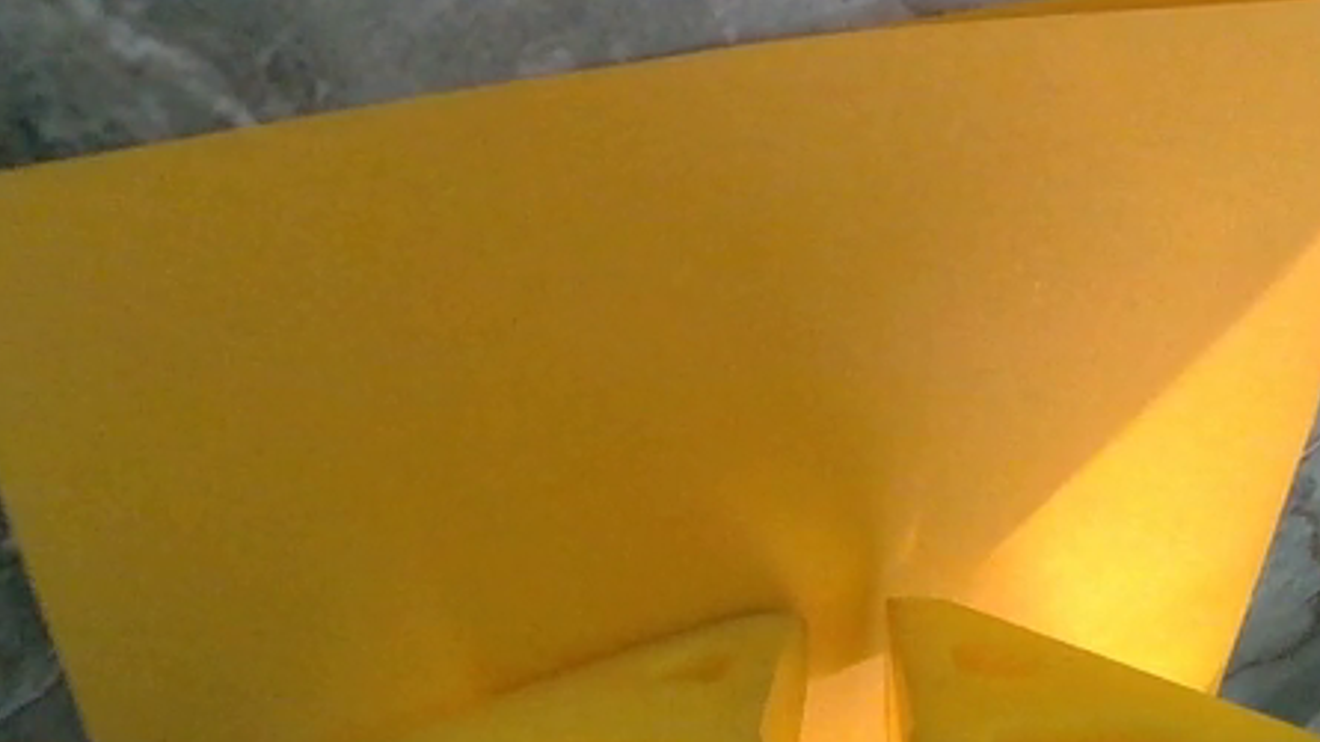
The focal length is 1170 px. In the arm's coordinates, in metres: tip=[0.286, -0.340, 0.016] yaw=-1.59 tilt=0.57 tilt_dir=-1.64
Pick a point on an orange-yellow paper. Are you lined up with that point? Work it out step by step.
Orange-yellow paper: pixel (390, 414)
Going straight down, the gripper lands at: (826, 662)
Error right in the picture ≈ -0.029 m
Error up in the picture ≈ 0.036 m
Picture right, in the arm's axes = (cos(yaw), sin(yaw)) = (cos(-1.59), sin(-1.59)) = (-0.019, -1.000)
Picture up, in the arm's axes = (-sin(yaw), cos(yaw)) = (1.000, -0.019)
Move = error right × picture right + error up × picture up = -0.029 × (-0.019, -1.000) + 0.036 × (1.000, -0.019) = (0.037, 0.028) m
Target = tip + move = (0.286, -0.340) + (0.037, 0.028) = (0.323, -0.312) m
Length of the move = √(0.037² + 0.028²) = 0.046 m
Lined up (within 0.02 m)? 0.046 ≥ 0.02, so no
